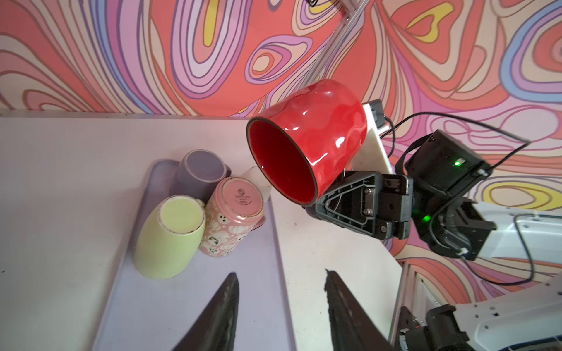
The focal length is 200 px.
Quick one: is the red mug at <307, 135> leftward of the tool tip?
No
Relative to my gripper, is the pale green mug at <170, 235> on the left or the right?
Left
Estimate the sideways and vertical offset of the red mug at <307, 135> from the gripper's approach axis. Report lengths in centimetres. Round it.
Right 2 centimetres / up 4 centimetres
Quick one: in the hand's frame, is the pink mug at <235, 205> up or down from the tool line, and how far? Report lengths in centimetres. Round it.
Down 9 centimetres
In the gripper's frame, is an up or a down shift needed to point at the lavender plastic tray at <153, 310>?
Down
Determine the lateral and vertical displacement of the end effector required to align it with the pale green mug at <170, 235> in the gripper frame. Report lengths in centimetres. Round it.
Left 13 centimetres / down 8 centimetres
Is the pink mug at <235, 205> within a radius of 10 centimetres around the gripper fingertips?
No
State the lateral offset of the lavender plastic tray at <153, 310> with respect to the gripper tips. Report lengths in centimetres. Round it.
Left 17 centimetres
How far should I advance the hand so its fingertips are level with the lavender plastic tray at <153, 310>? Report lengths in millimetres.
98 millimetres
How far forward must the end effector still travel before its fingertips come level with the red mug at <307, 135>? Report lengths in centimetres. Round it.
8 centimetres
